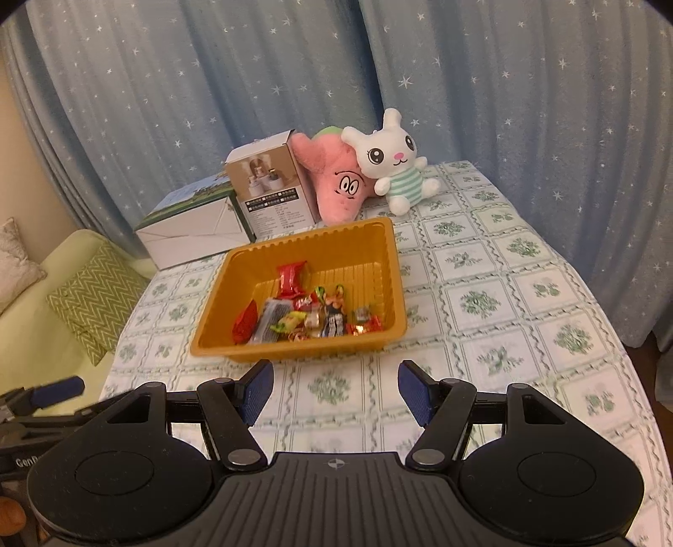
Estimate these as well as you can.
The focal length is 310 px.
Camera-to-point at (327, 341) range? -> about 32.5 centimeters
Please estimate how far the point at (156, 80) lies from the point at (385, 227). -> about 86.0 centimeters
Compare the point at (231, 429) with the point at (526, 132): which one is closer to the camera? -> the point at (231, 429)
What's the distance between the point at (231, 429) and the point at (243, 39)? -> about 87.8 centimeters
What's the camera's distance to the point at (156, 80)? -> about 67.7 centimeters
